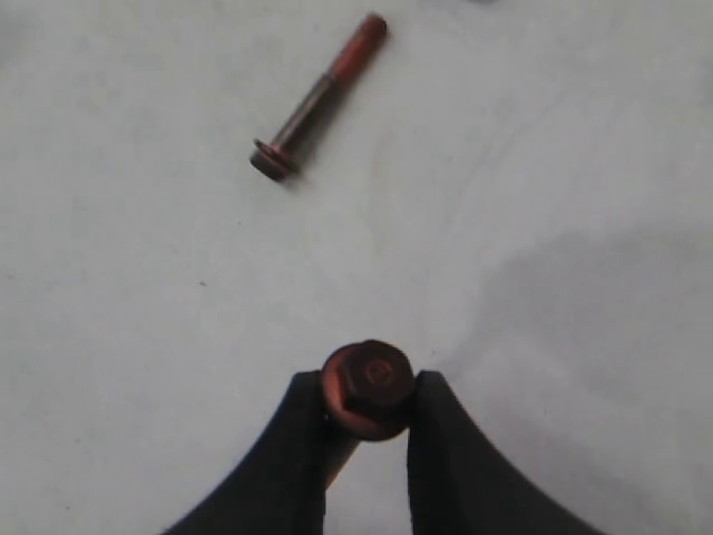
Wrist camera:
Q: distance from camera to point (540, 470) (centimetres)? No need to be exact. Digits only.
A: 19
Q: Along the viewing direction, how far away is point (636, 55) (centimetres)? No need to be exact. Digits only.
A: 19
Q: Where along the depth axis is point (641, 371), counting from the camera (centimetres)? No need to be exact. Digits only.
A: 18
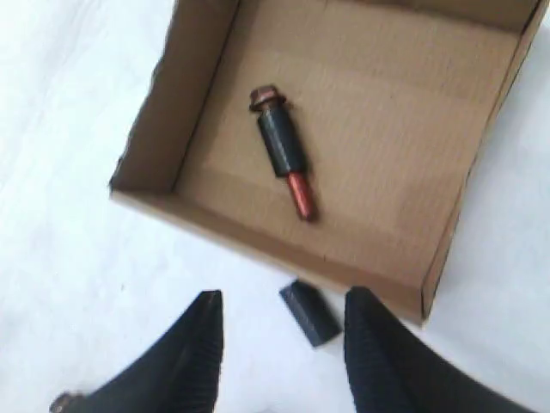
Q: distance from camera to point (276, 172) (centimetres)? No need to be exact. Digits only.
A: 22
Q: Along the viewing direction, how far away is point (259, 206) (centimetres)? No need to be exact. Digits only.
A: 23
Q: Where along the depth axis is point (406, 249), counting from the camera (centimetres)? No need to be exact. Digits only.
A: 21
